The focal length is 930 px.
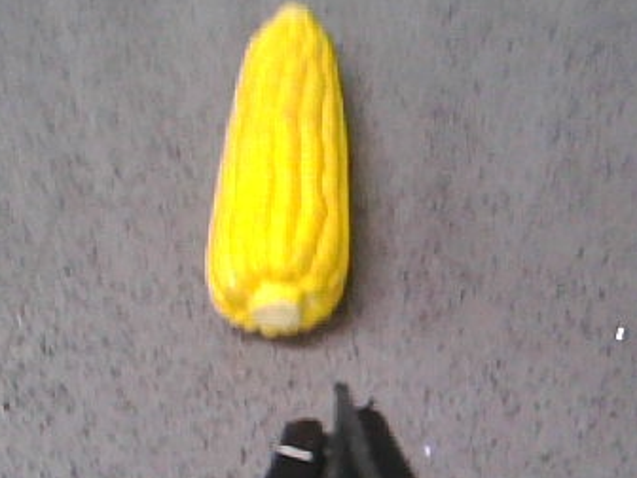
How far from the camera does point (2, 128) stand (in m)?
0.413

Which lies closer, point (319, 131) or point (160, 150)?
point (319, 131)

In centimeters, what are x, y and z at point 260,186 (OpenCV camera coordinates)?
(-2.0, -1.8, 32.8)

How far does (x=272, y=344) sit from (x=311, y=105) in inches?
3.69

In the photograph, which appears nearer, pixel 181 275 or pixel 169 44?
pixel 181 275

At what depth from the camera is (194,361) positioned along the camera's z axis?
0.332 meters

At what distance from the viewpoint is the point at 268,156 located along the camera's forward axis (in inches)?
13.34

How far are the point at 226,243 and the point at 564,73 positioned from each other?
206mm

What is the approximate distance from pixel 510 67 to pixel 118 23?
0.637 ft

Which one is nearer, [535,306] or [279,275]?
[279,275]

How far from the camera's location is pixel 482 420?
316 mm

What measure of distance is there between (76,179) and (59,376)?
98 mm

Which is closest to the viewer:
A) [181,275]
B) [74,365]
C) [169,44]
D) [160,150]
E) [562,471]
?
[562,471]

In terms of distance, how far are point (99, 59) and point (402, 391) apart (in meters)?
0.229

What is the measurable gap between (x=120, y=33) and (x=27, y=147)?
88mm

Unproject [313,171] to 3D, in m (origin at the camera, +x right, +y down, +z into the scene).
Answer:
(-0.002, -0.024, 0.335)

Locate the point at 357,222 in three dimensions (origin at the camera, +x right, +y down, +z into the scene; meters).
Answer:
(0.016, -0.007, 0.376)

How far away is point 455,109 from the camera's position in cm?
42.2

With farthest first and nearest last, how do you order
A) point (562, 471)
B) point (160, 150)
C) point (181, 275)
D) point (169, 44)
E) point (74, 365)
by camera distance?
point (169, 44), point (160, 150), point (181, 275), point (74, 365), point (562, 471)

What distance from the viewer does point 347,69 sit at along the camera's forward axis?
44.2 centimetres

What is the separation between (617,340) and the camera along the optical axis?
0.337 m

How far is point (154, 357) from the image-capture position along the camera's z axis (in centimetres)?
33.4

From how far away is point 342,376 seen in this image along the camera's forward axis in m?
0.328
